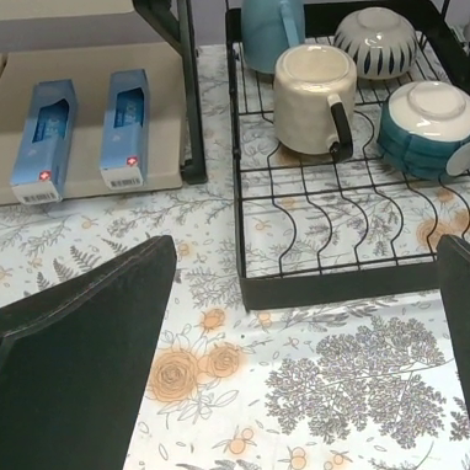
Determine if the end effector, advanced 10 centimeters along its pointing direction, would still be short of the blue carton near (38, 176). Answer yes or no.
yes
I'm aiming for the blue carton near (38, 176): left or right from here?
left
